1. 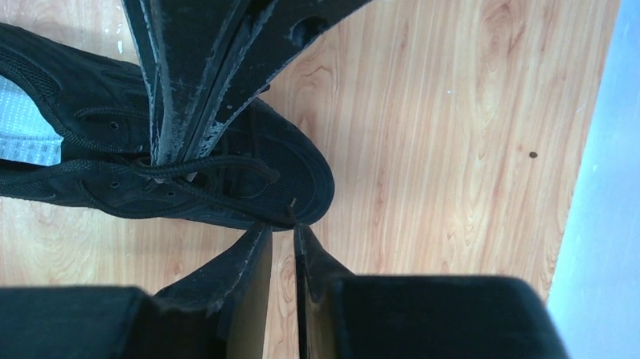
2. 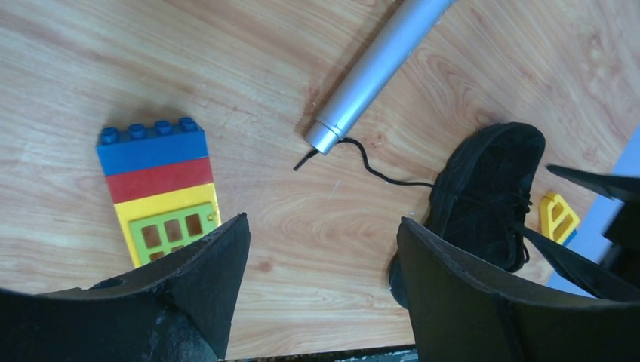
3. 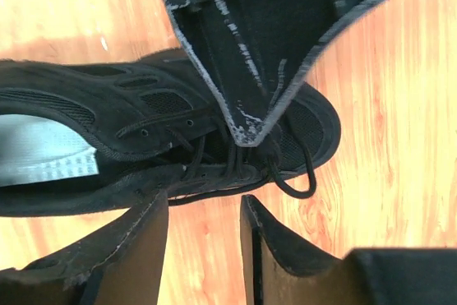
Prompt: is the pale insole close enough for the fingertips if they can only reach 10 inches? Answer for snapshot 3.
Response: Yep.

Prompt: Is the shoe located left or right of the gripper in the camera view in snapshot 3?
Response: Left.

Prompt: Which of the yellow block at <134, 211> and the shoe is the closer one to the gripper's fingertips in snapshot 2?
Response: The yellow block.

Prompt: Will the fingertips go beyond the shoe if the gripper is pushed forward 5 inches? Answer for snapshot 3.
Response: Yep.

